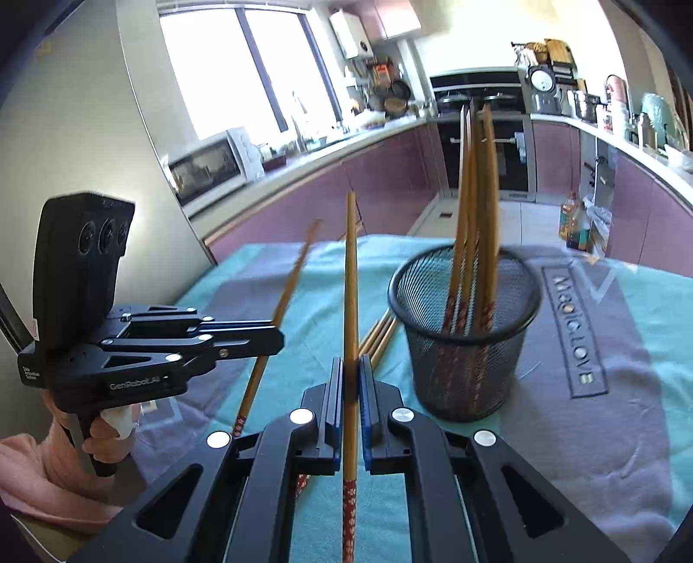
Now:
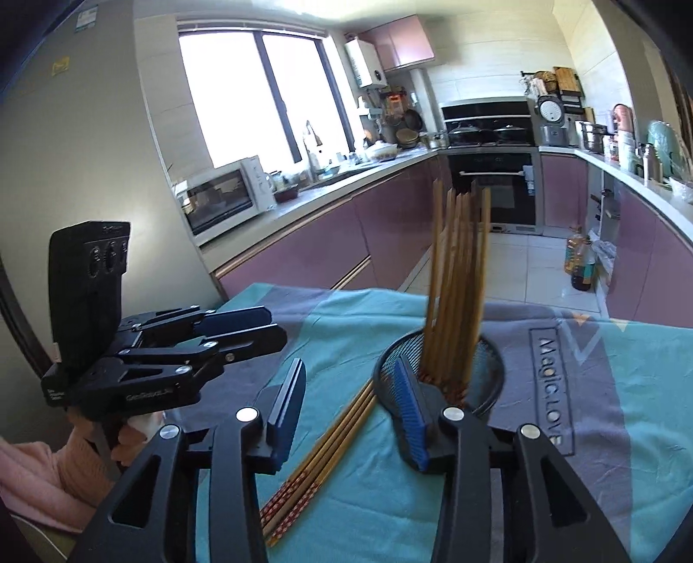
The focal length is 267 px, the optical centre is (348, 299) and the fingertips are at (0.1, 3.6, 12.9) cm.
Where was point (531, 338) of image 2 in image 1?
[545, 276]
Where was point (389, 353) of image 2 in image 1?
[403, 275]
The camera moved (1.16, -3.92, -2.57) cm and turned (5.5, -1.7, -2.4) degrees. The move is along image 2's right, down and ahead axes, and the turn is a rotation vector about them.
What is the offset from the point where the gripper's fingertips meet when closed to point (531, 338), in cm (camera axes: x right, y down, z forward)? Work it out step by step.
Same point in image 1: (545, 276)
Lens distortion: too large to triangulate
Depth ~ 25.5 cm
Right of the camera ~ 21.3 cm
Down from the camera ~ 4.5 cm
From the fingertips = (right, down, depth) - fingertips = (21.3, 4.5, 25.5) - (0.1, 3.6, 12.9) = (21.2, 0.9, 12.6) cm
Would closing now pinch that exact spot? no
